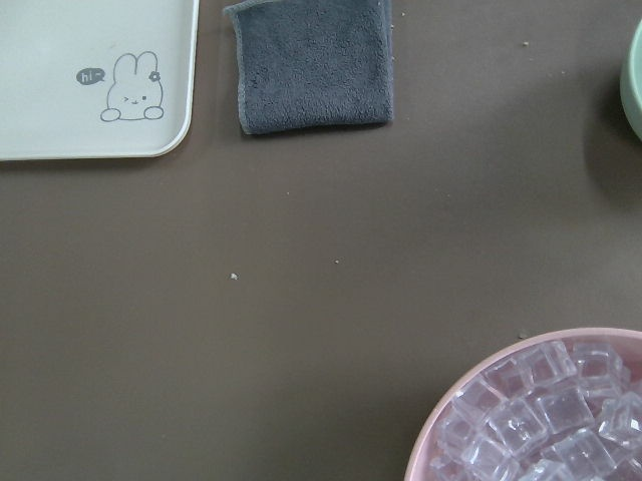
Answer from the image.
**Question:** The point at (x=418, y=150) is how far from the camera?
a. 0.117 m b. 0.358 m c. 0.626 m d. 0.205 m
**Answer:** b

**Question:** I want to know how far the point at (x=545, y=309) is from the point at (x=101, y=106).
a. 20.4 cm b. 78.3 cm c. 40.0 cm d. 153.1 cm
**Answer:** c

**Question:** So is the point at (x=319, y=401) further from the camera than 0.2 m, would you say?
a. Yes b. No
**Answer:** a

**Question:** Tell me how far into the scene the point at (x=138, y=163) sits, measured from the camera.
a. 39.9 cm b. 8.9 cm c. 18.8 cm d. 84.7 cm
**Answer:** a

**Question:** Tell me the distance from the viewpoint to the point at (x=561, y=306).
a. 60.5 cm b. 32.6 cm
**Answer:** b

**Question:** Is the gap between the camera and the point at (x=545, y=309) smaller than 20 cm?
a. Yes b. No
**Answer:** b

